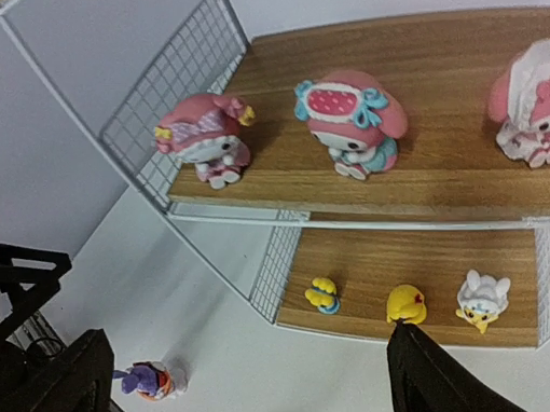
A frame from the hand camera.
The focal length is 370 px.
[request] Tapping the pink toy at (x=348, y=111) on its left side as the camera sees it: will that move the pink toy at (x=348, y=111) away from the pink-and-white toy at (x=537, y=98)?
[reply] no
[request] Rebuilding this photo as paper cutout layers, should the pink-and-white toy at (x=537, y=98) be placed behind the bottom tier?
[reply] no
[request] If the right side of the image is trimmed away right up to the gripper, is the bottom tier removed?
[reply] yes
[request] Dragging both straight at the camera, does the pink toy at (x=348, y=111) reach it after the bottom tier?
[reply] no
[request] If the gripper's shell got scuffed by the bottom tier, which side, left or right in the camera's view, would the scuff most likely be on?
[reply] right
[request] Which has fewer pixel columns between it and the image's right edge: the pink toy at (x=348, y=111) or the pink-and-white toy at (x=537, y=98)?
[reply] the pink-and-white toy
